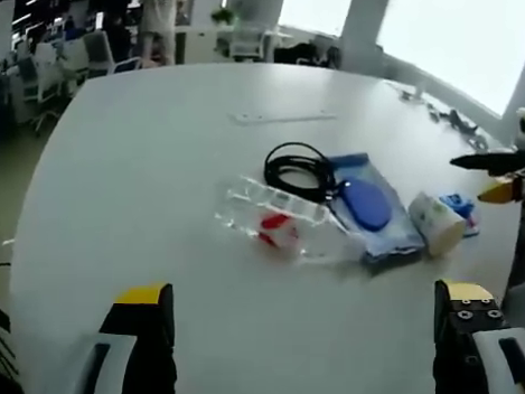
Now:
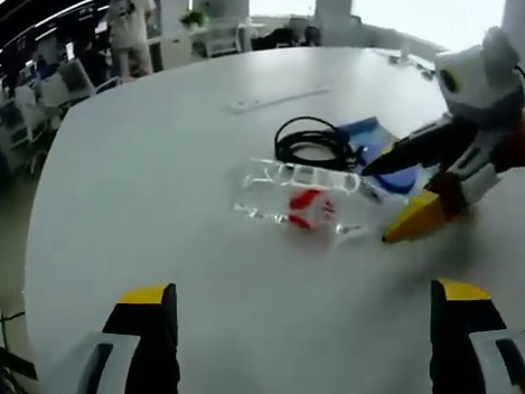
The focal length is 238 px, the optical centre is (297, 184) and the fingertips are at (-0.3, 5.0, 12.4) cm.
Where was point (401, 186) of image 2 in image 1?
[372, 224]
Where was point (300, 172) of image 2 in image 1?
[276, 197]
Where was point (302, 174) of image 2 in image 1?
[278, 198]
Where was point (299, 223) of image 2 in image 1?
[268, 242]
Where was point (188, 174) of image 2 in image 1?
[183, 175]
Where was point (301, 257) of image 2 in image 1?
[272, 274]
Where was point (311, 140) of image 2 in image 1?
[300, 165]
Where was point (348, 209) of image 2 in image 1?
[312, 238]
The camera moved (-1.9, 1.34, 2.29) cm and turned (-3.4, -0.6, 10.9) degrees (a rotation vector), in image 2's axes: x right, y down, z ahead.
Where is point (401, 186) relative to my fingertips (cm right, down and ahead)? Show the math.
Same point in image 1: (372, 224)
Lens distortion: too large to triangulate
Depth: about 28.4 cm
Right of the camera: about 13.2 cm
Down from the camera: about 0.2 cm
Offset = (right, down, depth) - fingertips = (13.2, 0.2, 28.4) - (-0.3, 5.0, 12.4) = (13.5, -4.8, 16.0) cm
Is that point where the fingertips would close? no
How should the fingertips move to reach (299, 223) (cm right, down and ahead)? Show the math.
Same point in image 1: (268, 242)
Lens distortion: small
Corrected for the turn = (268, 242) rotated by (3.4, 0.6, -10.9) degrees = (281, 231)
Shift in x = 281 - 299 = -18 px
Pixels from centre = 281 - 297 = -16 px
Depth = (focal length * move right - pixels from centre * move ahead) / shift = (238 * (-1.9) - (-16) * 2.29) / (-18) = (-452.2 - (-36.64)) / (-18) = -415.56 / (-18) = 23.1 cm
Right of the camera = (x - centre x) * depth / focal length = (299 - 297) * 23.1 / 238 = 0.2 cm
Down from the camera = (y - centre y) * depth / focal length = (223 - 184) * 23.1 / 238 = 3.8 cm
Offset = (right, down, depth) - fingertips = (0.2, 3.8, 23.1) - (-0.3, 5.0, 12.4) = (0.5, -1.2, 10.7) cm
Is that point where the fingertips would close? no
